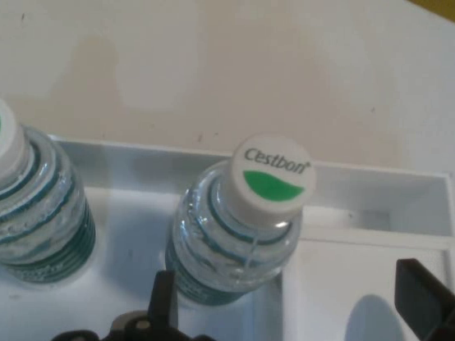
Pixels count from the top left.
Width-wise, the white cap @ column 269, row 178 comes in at three centimetres.
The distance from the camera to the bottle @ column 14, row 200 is nineteen centimetres.
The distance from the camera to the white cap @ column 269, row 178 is seventeen centimetres.
